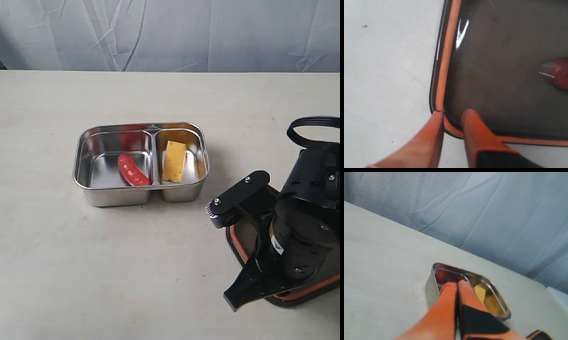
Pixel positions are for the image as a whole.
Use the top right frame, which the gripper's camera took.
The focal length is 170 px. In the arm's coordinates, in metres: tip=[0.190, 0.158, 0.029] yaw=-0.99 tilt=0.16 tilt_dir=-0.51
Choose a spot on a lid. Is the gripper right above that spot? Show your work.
Lid: at (501, 63)
Spot straight below the gripper: (447, 98)
Offset right in the image ≈ 0.051 m
Offset up in the image ≈ 0.032 m
Image right, in the arm's axes = (cos(yaw), sin(yaw)) = (cos(-0.99), sin(-0.99)) = (0.549, -0.836)
Image up, in the arm's axes = (-sin(yaw), cos(yaw)) = (0.836, 0.549)
Move = offset right × image right + offset up × image up = 0.051 × (0.549, -0.836) + 0.032 × (0.836, 0.549) = (0.055, -0.025) m
Target = tip + move = (0.190, 0.158) + (0.055, -0.025) = (0.245, 0.133) m
Length of the move = √(0.055² + (-0.025)²) = 0.060 m
Lined up (within 0.02 m)? 0.060 ≥ 0.02, so no
